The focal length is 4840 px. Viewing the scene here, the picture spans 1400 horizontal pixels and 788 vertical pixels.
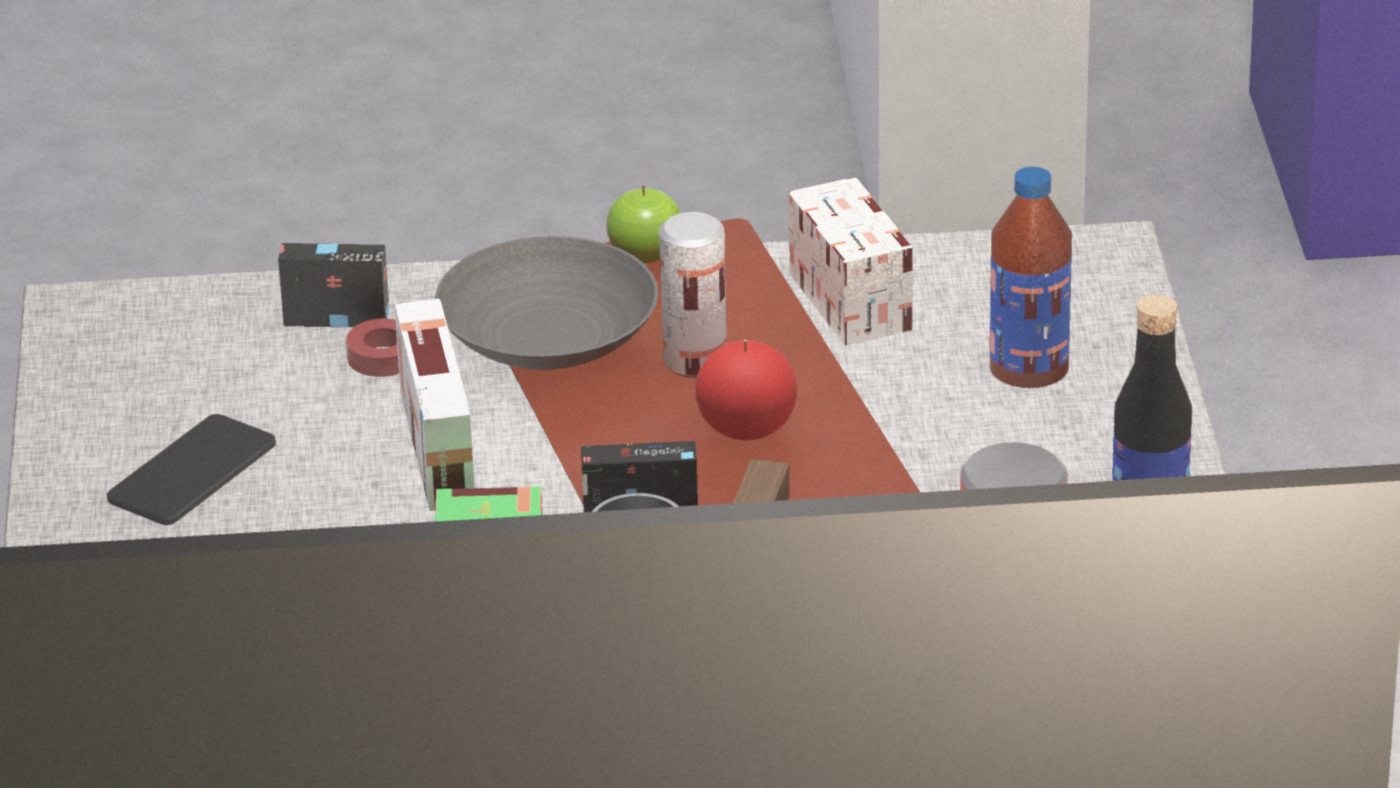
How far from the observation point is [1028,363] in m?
3.989

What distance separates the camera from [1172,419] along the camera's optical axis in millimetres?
3704

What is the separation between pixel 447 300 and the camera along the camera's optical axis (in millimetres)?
4070

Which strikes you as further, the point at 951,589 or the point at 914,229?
the point at 914,229

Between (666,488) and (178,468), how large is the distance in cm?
40.8

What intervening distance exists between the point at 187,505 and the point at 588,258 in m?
0.452

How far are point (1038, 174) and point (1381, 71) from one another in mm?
1779

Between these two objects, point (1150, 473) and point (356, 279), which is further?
point (356, 279)

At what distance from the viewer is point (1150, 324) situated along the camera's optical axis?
3.669 metres

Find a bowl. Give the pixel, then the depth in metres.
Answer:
[547, 301], 4.117 metres

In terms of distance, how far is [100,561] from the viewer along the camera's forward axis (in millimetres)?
3151

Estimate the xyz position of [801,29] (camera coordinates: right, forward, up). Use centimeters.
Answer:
(13.1, 625.3, 47.1)

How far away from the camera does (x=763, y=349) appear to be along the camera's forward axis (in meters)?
3.920

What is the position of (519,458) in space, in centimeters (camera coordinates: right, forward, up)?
(-14.7, 393.2, -5.2)

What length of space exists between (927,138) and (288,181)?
0.813 m

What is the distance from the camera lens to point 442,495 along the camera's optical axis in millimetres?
3841

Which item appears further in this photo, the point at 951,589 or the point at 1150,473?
the point at 1150,473

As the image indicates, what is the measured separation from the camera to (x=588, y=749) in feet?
10.716
